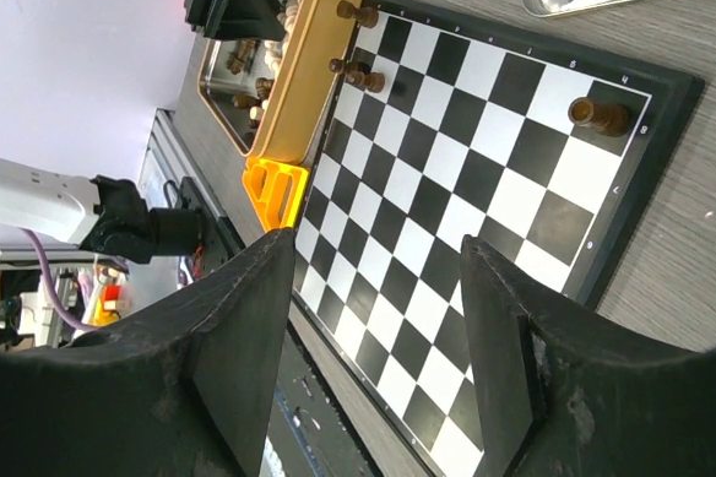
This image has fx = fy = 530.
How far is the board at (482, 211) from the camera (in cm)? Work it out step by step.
Actual size ≈ 27.9 cm
Endpoints: (413, 447), (535, 35)
Size in pixels = √((535 - 413)² + (447 - 35)²) = 430 px
Depth = focal length · actual size / size in pixels = 530 · 27.9 / 430 = 34.4 cm
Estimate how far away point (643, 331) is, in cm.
26.5
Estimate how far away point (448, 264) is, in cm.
34.8
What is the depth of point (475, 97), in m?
0.341
